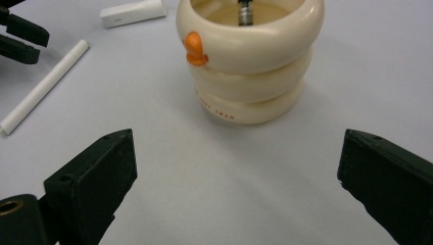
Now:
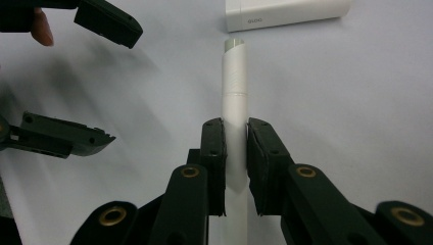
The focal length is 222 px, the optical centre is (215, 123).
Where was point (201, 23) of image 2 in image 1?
[95, 25]
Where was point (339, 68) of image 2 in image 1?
[158, 39]
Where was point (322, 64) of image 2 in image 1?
[151, 38]
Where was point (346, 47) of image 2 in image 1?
[165, 29]
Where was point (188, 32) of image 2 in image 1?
[87, 30]
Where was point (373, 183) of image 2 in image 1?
[157, 82]
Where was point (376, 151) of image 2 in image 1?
[163, 70]
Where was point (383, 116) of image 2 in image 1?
[171, 56]
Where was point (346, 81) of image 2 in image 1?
[160, 43]
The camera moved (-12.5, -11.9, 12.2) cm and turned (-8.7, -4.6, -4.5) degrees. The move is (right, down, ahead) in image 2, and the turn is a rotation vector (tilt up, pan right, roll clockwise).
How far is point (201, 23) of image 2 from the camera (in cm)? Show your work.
Match in image 1: (95, 25)
Lens distortion: small
Without the rotation = (95, 25) rotated by (8.7, 4.6, 4.5) degrees = (118, -23)
Parallax in x = 118 - 201 = -83 px
Pixels from centre = 118 - 215 = -97 px
Depth = (focal length * move right - pixels from centre * move ahead) / parallax = (222 * (-12.5) - (-97) * 12.2) / (-83) = (-2775 - (-1183.4)) / (-83) = -1591.6 / (-83) = 19.2 cm
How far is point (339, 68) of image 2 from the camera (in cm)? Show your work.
Match in image 1: (158, 39)
Lens distortion: small
Without the rotation = (158, 39) rotated by (8.7, 4.6, 4.5) degrees = (182, -4)
Parallax in x = 182 - 339 = -157 px
Pixels from centre = 182 - 215 = -33 px
Depth = (focal length * move right - pixels from centre * move ahead) / parallax = (222 * (-12.5) - (-33) * 12.2) / (-157) = (-2775 - (-402.6)) / (-157) = -2372.4 / (-157) = 15.1 cm
